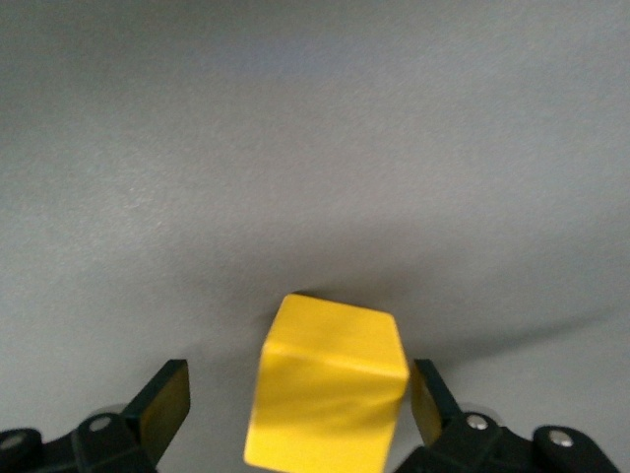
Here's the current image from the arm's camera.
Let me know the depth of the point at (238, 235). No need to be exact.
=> ~17 cm.
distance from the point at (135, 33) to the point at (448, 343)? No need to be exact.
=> ~19 cm.
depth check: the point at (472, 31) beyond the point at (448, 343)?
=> No.
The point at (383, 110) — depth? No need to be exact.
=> ~15 cm.
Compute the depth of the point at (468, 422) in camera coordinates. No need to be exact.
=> ~10 cm.
